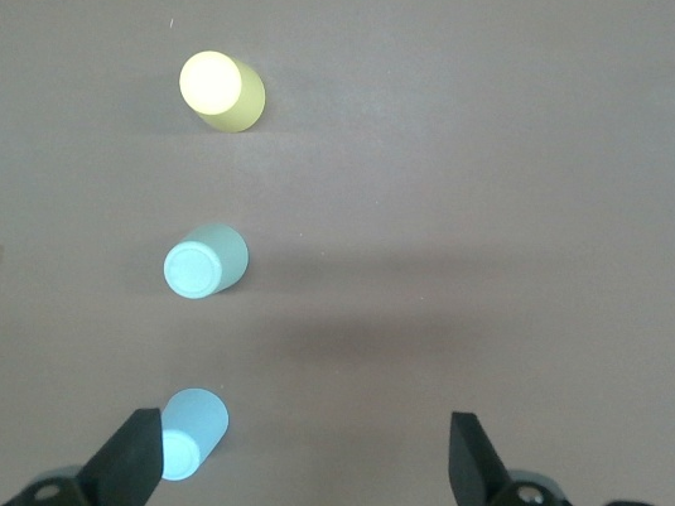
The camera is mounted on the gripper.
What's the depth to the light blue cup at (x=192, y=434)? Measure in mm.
around 502 mm
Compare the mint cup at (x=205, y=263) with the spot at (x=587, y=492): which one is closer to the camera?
the mint cup at (x=205, y=263)
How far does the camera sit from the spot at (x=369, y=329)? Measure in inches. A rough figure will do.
around 22 in
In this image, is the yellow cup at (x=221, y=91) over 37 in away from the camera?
no
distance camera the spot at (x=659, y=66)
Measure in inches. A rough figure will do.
around 20 in
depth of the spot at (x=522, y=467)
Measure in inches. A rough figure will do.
around 23 in
